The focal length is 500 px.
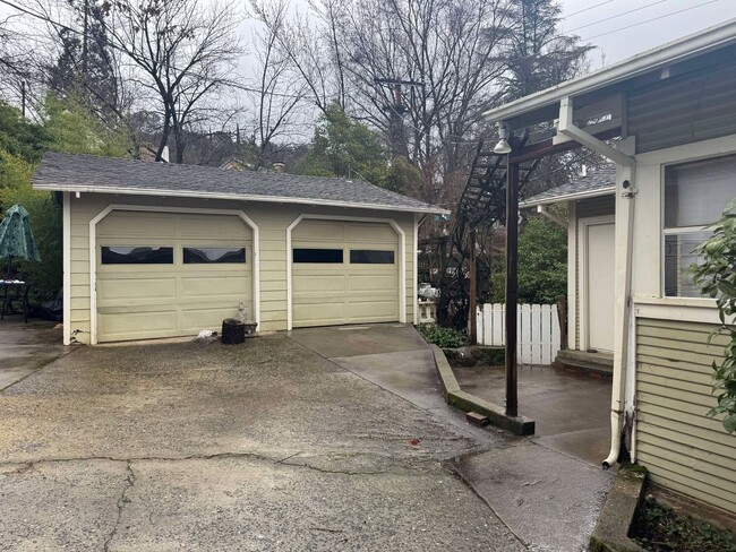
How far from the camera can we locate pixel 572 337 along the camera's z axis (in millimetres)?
7953

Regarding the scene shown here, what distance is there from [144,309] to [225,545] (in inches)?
271

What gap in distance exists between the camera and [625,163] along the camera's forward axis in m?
3.55

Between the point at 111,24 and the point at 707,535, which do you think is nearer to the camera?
the point at 707,535

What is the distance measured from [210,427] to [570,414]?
3.55 metres

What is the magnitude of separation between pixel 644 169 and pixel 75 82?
19.2 meters

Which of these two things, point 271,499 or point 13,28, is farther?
point 13,28

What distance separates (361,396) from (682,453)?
310 cm

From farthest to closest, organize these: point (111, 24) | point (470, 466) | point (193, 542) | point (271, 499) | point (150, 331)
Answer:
point (111, 24) → point (150, 331) → point (470, 466) → point (271, 499) → point (193, 542)

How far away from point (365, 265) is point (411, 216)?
5.01 feet

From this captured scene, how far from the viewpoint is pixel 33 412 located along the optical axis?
4.66 m

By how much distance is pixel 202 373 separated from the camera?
6.43 meters

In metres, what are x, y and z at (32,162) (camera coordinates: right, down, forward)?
(-9.64, -3.27, 14.32)

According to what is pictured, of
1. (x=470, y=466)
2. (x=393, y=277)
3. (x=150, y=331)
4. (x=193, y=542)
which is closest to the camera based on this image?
(x=193, y=542)

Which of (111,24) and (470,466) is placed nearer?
(470,466)

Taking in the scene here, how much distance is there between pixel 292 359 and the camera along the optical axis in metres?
7.35

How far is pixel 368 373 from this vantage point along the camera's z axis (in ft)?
21.5

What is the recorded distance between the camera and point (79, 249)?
7.96m

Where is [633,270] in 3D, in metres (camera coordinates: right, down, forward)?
(1.88, -0.04, 3.54)

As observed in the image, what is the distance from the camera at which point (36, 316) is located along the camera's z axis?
11.6 meters

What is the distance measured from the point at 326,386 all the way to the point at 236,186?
508 cm

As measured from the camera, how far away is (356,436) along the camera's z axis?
429cm

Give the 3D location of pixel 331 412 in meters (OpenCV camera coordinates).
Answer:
(-0.36, 1.35, 4.93)
